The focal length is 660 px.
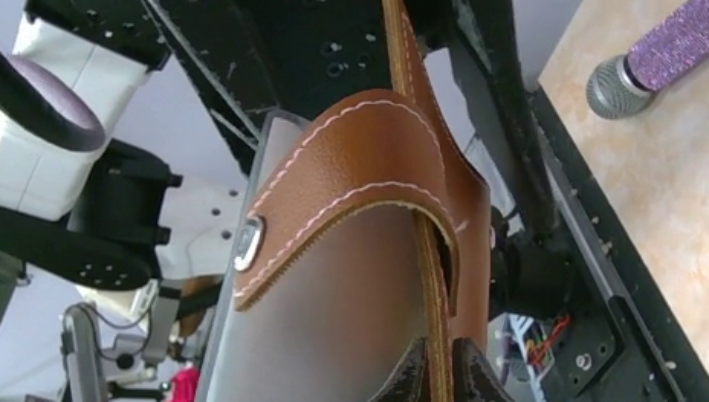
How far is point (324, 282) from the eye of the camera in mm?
144

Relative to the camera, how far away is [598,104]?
530mm

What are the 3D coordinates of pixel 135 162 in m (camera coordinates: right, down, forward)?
(-0.152, -0.025, 0.503)

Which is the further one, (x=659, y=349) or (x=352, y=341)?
(x=659, y=349)

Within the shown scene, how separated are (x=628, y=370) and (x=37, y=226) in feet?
1.377

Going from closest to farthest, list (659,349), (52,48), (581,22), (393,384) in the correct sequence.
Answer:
1. (393,384)
2. (52,48)
3. (659,349)
4. (581,22)

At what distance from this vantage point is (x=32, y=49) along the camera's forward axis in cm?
33.1

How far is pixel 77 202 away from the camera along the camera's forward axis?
47.9 centimetres

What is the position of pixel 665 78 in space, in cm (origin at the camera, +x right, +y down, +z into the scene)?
(24.0, -9.5, 48.7)

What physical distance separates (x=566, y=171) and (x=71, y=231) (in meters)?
0.420

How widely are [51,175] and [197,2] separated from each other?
0.961ft

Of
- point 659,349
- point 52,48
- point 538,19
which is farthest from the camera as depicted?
point 538,19

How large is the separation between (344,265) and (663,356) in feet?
1.275

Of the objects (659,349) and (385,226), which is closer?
(385,226)

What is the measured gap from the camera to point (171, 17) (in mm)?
170

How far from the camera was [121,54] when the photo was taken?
0.327 m

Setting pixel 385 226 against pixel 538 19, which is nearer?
pixel 385 226

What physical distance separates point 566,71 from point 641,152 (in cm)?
17.5

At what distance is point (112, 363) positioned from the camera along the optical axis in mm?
929

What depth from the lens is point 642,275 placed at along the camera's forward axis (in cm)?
48.5

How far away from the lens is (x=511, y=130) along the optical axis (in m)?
0.168

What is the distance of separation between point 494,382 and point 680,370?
387mm

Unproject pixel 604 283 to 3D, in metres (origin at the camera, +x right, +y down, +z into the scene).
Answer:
(0.205, 0.067, 0.516)
